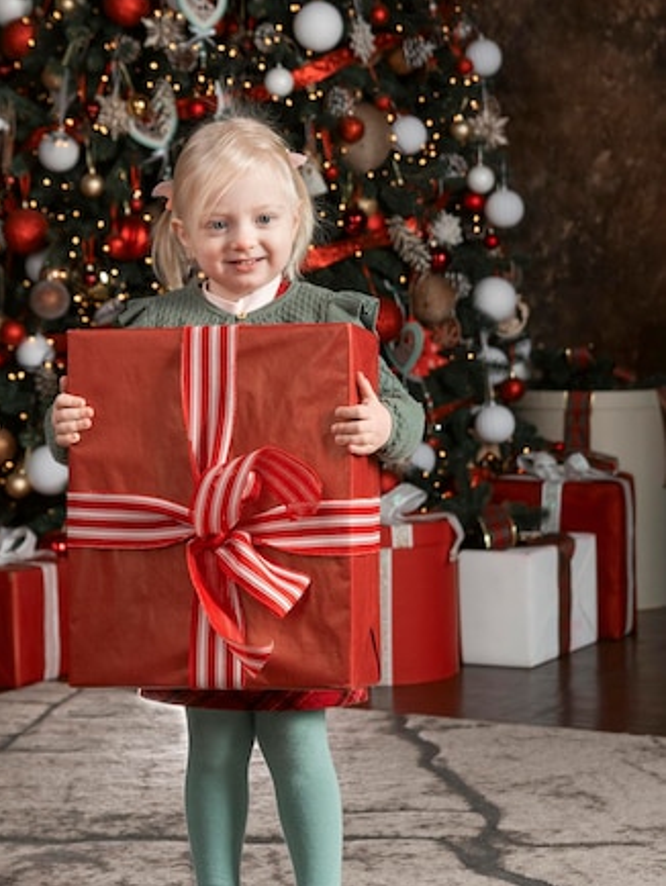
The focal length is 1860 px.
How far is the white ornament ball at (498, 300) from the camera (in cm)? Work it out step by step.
Edge pixels: (496, 276), (496, 324)
Real size ≈ 12.9 cm
Size in pixels = 324 - 276 = 48 px
Depth = focal length · real size / size in pixels = 1860 · 12.9 / 48 = 499.9 cm
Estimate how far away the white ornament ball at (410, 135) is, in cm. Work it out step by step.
Edge pixels: (409, 115), (409, 156)
Real size ≈ 10.6 cm
Size in pixels = 156 - 115 = 41 px
Depth = focal length · real size / size in pixels = 1860 · 10.6 / 41 = 480.9 cm
